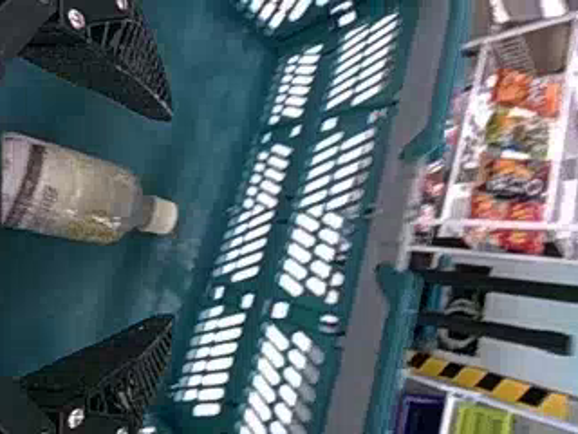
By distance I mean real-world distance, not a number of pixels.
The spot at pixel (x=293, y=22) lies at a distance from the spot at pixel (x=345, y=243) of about 26.7 cm.
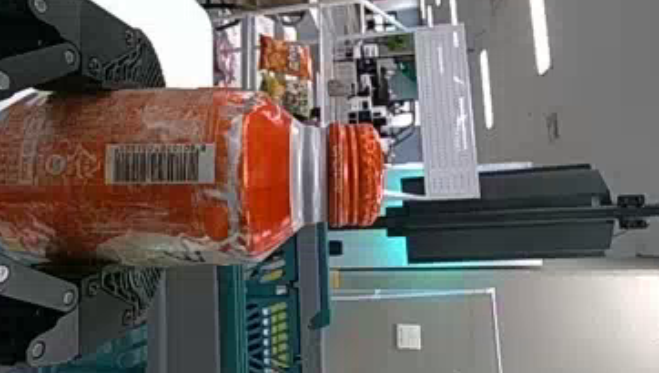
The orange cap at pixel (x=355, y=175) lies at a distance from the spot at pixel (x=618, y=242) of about 337.8 cm.
